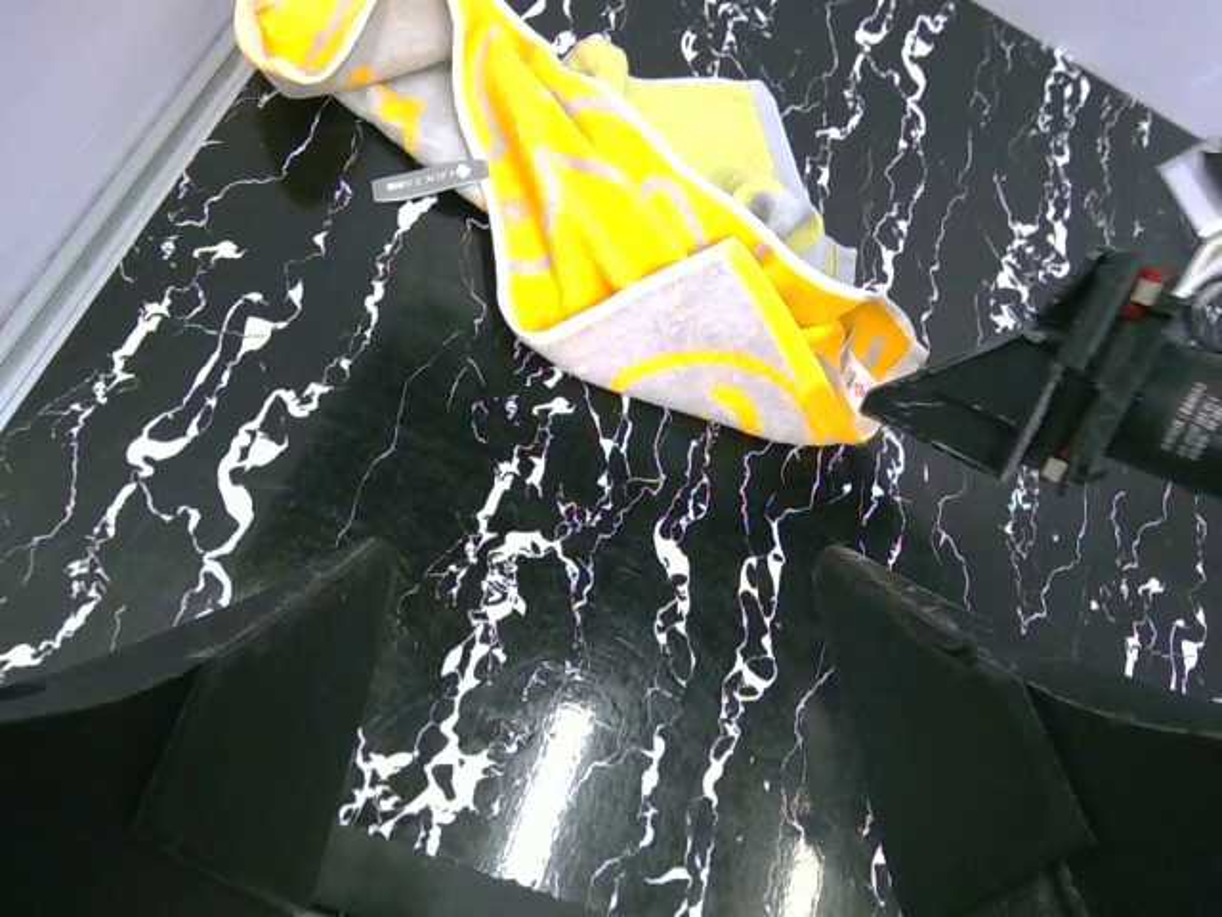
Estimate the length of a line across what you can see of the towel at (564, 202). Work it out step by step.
Real span ≈ 13.2 cm
Edges: (498, 301), (631, 105)
Apparent span = √((631 - 498)² + (301 - 105)²) = 237 px
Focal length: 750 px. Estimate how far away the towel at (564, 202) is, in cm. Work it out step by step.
Depth = focal length × real span / apparent span = 750 × 13.2 / 237 = 41.8 cm
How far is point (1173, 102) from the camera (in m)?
0.617
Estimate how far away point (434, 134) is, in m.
0.414
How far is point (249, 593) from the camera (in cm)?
34.5
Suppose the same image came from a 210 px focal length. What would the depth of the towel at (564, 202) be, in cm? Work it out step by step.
Depth = focal length × real span / apparent span = 210 × 13.2 / 237 = 11.7 cm
